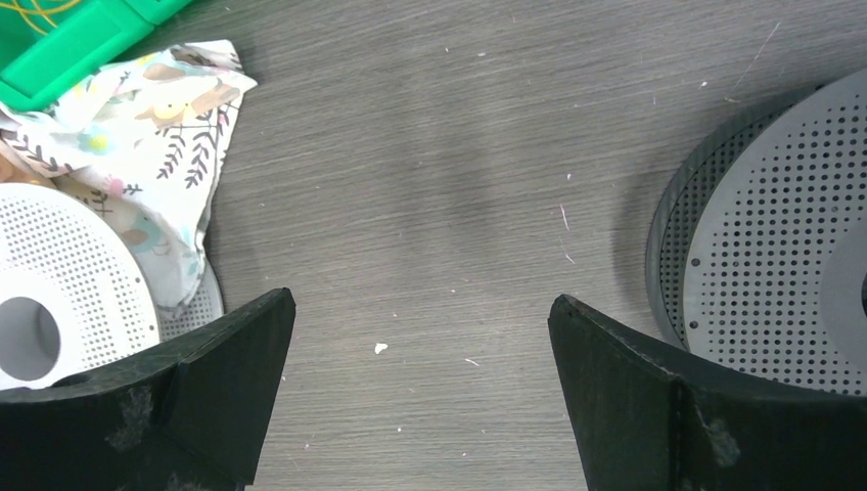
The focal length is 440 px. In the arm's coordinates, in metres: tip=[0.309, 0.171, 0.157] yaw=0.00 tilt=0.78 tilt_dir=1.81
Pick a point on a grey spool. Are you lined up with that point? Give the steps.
Grey spool: at (784, 209)
Going straight down, the gripper lands at: (472, 252)
Gap right in the image ≈ 0.145 m
Gap up in the image ≈ 0.031 m
Image right, in the arm's axes = (cos(yaw), sin(yaw)) = (cos(0.00), sin(0.00)) = (1.000, 0.000)
Image up, in the arm's axes = (-sin(yaw), cos(yaw)) = (0.000, 1.000)
Move = gap right × image right + gap up × image up = 0.145 × (1.000, 0.000) + 0.031 × (0.000, 1.000) = (0.145, 0.031) m
Goal = tip + move = (0.309, 0.171) + (0.145, 0.031) = (0.454, 0.202) m
Distance to move = √(0.145² + 0.031²) = 0.148 m
Lined up (within 0.02 m)? 0.148 ≥ 0.02, so no
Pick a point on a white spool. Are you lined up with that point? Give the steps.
White spool: at (77, 304)
Going straight down, the gripper lands at: (472, 252)
Gap right in the image ≈ -0.243 m
Gap up in the image ≈ -0.031 m
Image right, in the arm's axes = (cos(yaw), sin(yaw)) = (cos(0.00), sin(0.00)) = (1.000, 0.000)
Image up, in the arm's axes = (-sin(yaw), cos(yaw)) = (0.000, 1.000)
Move = gap right × image right + gap up × image up = -0.243 × (1.000, 0.000) + (-0.031) × (0.000, 1.000) = (-0.243, -0.031) m
Goal = tip + move = (0.309, 0.171) + (-0.243, -0.031) = (0.066, 0.140) m
Distance to move = √((-0.243)² + (-0.031)²) = 0.245 m
Lined up (within 0.02 m)? 0.245 ≥ 0.02, so no
